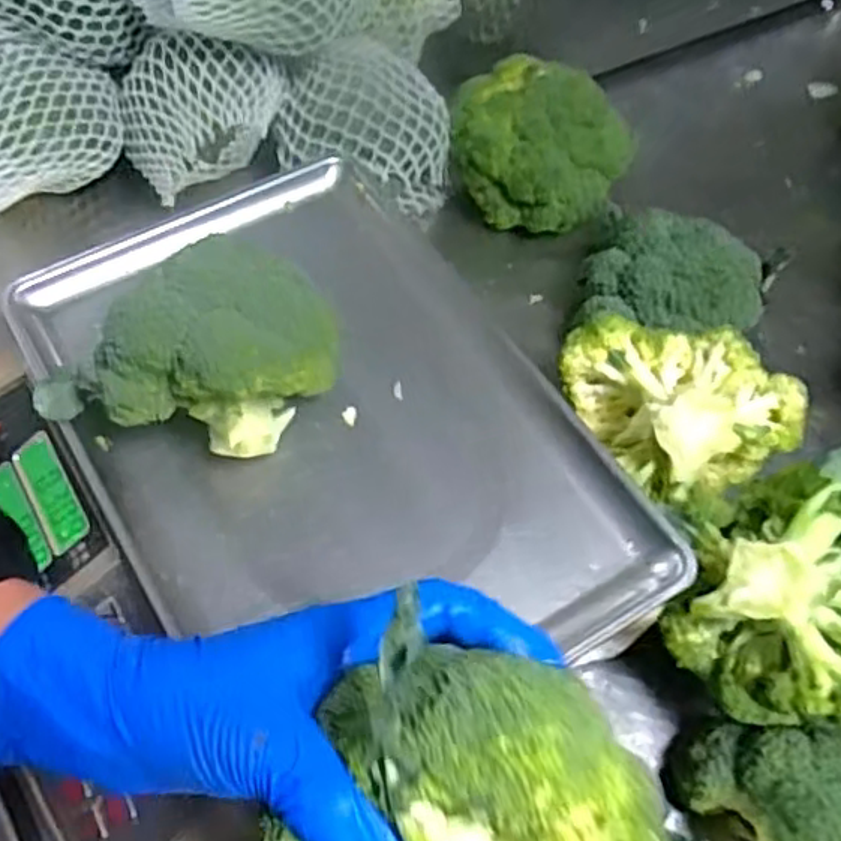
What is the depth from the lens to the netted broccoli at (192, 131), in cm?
61.8
